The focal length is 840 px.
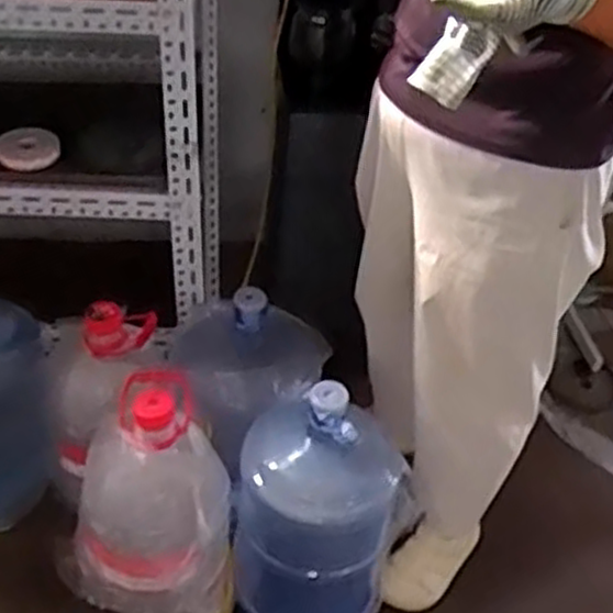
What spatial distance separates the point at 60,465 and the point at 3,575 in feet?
0.669

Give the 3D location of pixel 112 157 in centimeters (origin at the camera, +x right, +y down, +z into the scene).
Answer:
(-34.5, -26.4, 146.0)

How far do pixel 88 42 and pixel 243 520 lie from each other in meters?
0.977

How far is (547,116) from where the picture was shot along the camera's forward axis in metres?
1.002

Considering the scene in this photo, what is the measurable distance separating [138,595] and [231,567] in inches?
7.05

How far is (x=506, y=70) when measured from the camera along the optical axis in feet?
3.199

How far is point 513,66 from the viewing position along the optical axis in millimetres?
965

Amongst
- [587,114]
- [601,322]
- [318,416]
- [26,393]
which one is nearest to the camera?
[587,114]

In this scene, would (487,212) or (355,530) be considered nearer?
(487,212)

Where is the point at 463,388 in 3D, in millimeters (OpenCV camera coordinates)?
(241, 124, 1323)

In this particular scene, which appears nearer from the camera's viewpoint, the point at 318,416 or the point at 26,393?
the point at 318,416

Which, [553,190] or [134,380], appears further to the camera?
[134,380]

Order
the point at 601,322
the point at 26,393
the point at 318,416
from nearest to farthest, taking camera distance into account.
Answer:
the point at 318,416
the point at 26,393
the point at 601,322

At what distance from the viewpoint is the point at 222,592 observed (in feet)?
4.891

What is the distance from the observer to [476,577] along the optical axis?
158.7cm

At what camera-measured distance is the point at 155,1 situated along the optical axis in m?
1.197

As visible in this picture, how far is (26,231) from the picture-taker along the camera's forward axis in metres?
2.046

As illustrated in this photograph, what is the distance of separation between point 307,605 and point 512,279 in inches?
25.09

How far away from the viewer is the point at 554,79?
979mm

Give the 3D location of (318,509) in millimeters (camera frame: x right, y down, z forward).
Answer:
(16, 300, 1284)

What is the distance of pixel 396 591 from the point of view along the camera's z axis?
155.5 centimetres

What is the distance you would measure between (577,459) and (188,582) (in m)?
0.915

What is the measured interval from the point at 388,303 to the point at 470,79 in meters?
0.593
